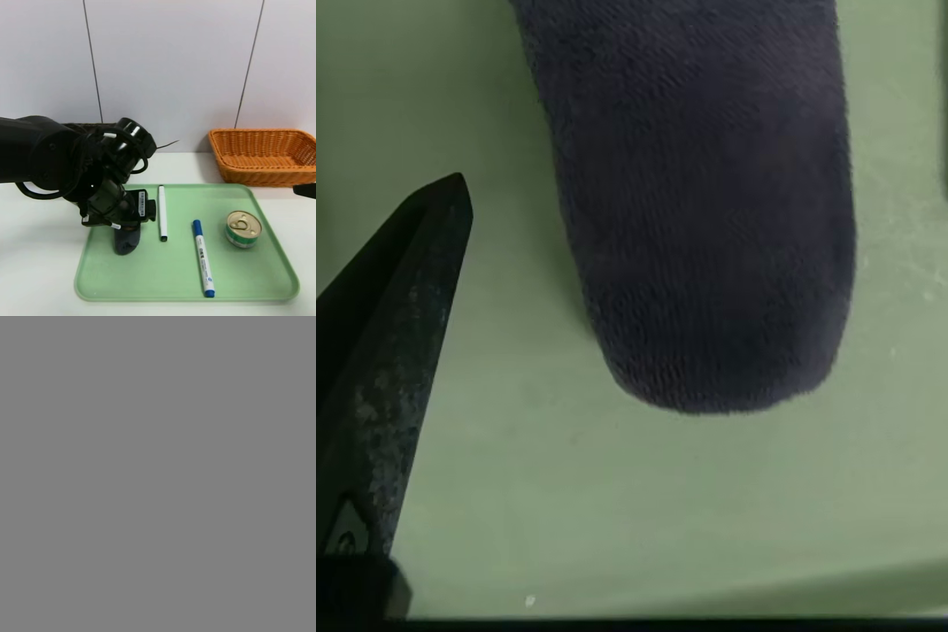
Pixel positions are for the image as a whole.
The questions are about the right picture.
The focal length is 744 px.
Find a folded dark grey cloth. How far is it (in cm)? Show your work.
Location: (674, 93)
Endpoints: (546, 116), (843, 83)
Size in the image = √((843 - 546)² + (116 - 83)²) = 299 px
Physical size ≈ 5.3 cm
Depth = focal length × physical size / size in the image = 744 × 5.3 / 299 = 13.2 cm
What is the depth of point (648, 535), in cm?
19.4
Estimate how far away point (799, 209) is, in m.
0.130
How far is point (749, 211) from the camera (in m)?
0.128
